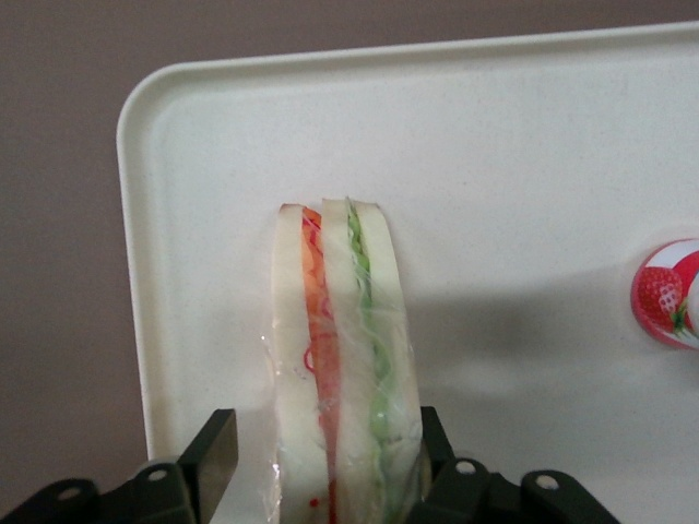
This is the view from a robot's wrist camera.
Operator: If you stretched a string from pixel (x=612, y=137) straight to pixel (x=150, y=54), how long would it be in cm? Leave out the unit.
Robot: 21.8
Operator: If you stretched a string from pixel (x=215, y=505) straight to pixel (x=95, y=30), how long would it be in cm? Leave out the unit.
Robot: 21.5
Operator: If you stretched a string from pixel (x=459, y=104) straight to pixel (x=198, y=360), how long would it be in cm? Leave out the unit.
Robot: 17.2
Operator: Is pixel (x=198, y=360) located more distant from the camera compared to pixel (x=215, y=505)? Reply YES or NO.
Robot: YES
